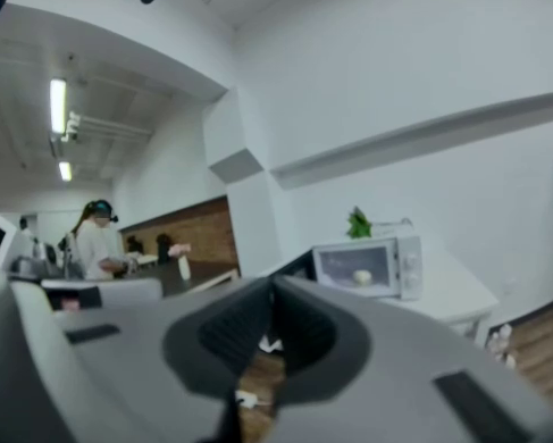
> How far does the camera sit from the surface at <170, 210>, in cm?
198.9cm.
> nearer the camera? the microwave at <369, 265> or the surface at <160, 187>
The microwave at <369, 265>.
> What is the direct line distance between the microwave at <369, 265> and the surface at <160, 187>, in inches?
101.7in.
